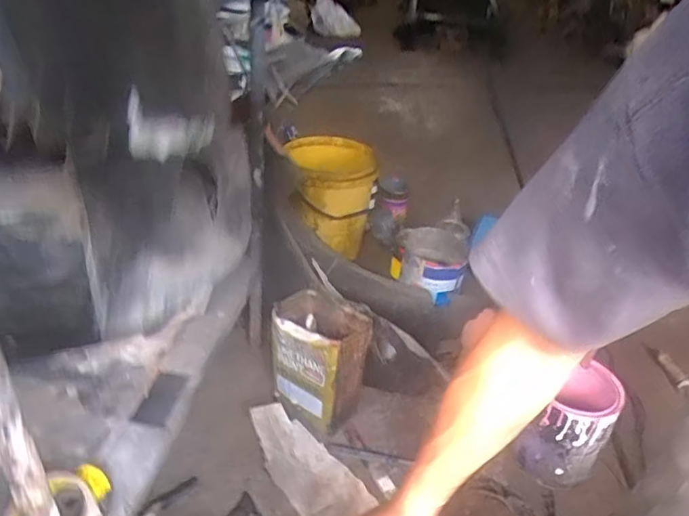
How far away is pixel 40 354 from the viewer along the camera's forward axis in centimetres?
75.8

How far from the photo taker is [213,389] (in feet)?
3.556

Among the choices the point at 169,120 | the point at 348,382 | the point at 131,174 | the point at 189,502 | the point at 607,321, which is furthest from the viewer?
the point at 348,382

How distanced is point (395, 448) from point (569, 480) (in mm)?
319

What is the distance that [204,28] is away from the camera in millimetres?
583

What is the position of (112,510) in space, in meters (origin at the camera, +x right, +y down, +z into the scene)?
(-0.270, 0.295, 0.616)

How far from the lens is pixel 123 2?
0.427m

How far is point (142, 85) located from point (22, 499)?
1.513ft

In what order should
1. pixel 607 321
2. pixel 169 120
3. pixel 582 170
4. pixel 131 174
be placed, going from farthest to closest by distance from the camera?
pixel 169 120 > pixel 131 174 > pixel 607 321 > pixel 582 170

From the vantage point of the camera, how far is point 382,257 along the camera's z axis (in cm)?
160.5

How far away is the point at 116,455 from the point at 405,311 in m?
0.731

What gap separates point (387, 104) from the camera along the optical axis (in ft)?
8.862

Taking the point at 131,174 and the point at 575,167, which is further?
the point at 131,174

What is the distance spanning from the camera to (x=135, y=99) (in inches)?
13.96

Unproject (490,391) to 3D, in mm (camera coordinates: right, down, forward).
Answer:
(126, 115, 457)

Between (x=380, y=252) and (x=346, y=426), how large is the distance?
2.169 ft

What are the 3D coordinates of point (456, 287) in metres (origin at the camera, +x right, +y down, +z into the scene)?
(0.270, 0.071, 1.270)

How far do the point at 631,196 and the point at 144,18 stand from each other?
0.435 meters

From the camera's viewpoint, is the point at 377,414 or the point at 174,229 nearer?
the point at 174,229

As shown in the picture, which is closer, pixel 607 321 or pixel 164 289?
pixel 607 321

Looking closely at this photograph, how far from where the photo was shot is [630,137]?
0.760ft

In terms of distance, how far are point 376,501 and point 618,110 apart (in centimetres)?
82.7

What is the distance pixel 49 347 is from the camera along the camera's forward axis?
2.510 ft
